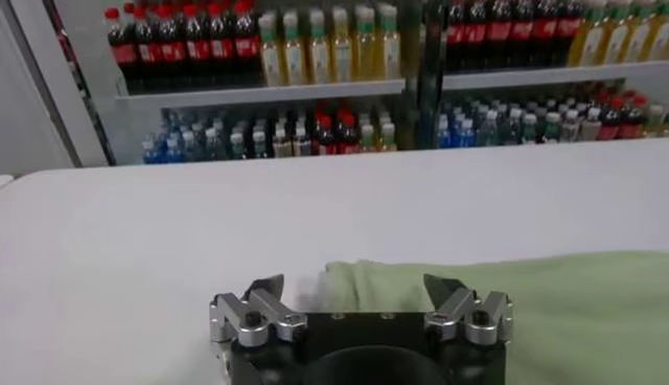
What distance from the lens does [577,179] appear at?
1.141ft

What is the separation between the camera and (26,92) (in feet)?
5.169

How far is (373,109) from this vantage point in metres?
1.271

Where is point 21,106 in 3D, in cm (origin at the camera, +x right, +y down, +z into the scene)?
(-147.1, -43.1, 160.7)

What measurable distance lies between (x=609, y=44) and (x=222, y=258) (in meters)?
1.309

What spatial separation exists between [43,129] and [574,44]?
224.7 cm

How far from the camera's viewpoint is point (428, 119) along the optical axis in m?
1.028

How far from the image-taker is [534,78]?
105.6 centimetres

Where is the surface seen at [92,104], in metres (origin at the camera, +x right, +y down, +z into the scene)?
(-0.688, -0.267, 0.970)

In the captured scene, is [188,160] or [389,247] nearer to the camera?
[389,247]

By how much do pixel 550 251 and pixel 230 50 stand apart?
3.263 ft

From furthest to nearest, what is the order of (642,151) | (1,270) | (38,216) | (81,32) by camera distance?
(81,32) → (642,151) → (38,216) → (1,270)

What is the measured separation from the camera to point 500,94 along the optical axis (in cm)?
129.3

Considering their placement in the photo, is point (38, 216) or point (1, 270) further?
point (38, 216)

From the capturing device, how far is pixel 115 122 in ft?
3.557

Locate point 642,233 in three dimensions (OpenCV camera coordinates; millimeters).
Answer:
(246, 28, 273)

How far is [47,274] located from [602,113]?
1.457 metres

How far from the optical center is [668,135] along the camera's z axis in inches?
45.10

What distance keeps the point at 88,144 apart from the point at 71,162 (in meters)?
0.152

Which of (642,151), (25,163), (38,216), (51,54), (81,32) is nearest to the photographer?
(38,216)

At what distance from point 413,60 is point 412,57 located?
0.035 feet

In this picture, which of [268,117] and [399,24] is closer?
[399,24]

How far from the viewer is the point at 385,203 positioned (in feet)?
1.080
